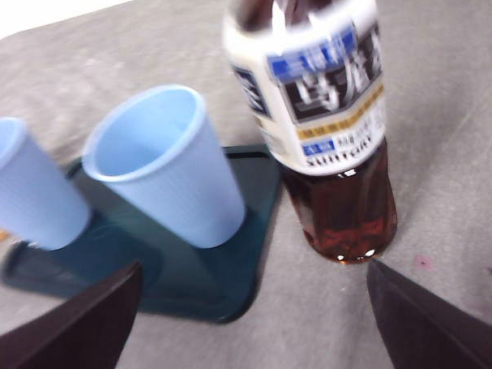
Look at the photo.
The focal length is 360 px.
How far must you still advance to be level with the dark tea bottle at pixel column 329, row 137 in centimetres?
~5.1 cm
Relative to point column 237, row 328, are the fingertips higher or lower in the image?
higher
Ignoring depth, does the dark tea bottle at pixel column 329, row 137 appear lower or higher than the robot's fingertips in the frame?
higher
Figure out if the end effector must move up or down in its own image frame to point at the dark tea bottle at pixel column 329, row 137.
up
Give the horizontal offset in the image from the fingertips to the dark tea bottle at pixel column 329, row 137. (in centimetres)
right: 3.2 cm
